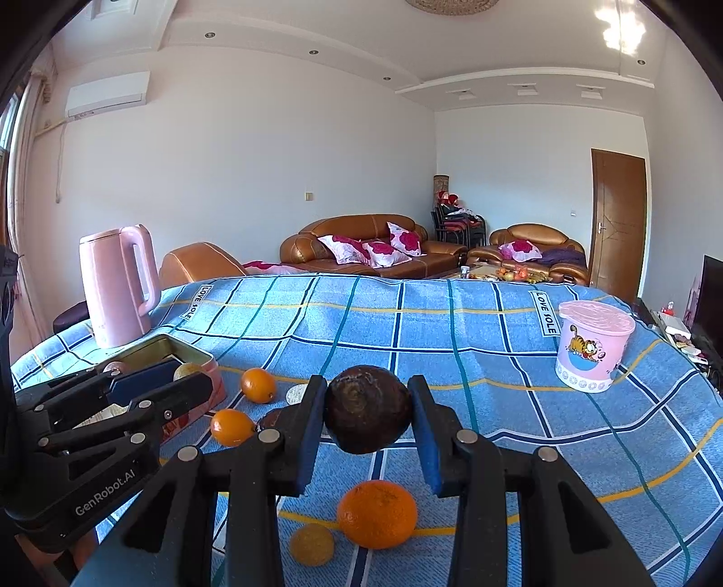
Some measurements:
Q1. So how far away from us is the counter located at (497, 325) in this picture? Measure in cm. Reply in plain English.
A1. The range from the camera to the counter located at (497, 325) is 36.8cm.

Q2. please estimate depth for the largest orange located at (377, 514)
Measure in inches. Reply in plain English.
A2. The camera is separated from the largest orange located at (377, 514) by 4.8in.

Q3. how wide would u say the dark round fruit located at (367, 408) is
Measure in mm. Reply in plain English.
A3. Edge to edge, the dark round fruit located at (367, 408) spans 35mm.

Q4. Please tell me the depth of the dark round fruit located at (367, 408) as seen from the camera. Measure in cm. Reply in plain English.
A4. The dark round fruit located at (367, 408) sits 9.9cm from the camera.

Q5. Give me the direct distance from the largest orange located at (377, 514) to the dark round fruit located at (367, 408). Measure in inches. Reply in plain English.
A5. As the crow flies, the largest orange located at (377, 514) to the dark round fruit located at (367, 408) is 3.0in.

